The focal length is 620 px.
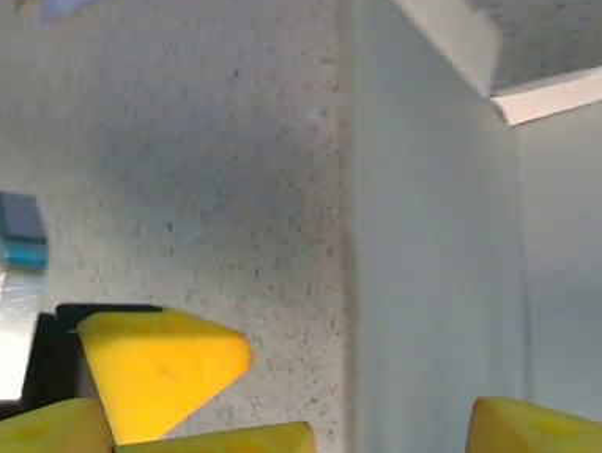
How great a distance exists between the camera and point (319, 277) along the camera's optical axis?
33.6cm

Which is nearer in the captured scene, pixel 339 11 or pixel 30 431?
pixel 30 431

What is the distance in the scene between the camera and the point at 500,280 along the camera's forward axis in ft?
0.847

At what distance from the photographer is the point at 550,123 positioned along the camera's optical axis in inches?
11.35

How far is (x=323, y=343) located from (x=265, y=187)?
96 mm

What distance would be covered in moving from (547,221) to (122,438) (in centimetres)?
20.2

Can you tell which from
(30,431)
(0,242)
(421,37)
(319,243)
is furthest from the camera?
(319,243)

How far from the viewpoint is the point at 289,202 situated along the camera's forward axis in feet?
1.153

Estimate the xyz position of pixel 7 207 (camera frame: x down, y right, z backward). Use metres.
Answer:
(-0.005, -0.071, -0.146)

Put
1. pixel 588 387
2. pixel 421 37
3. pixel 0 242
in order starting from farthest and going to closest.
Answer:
pixel 588 387 → pixel 421 37 → pixel 0 242

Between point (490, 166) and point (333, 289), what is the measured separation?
0.109 m

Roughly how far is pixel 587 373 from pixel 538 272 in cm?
4.7

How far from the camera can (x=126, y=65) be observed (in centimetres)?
43.1

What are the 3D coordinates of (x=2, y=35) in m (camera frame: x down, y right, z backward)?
(-0.164, -0.257, -0.512)

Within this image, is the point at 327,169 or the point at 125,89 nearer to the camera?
the point at 327,169

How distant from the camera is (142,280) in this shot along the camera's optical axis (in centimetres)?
39.7

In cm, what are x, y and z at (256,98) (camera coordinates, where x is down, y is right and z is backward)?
(-7.8, -2.7, -37.2)

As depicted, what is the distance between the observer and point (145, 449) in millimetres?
163

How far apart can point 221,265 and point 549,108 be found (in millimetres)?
198

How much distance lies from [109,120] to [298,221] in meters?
0.176

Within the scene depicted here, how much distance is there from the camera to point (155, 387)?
0.729 feet

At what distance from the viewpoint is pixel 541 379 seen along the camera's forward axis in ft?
0.907

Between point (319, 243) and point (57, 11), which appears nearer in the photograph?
point (319, 243)
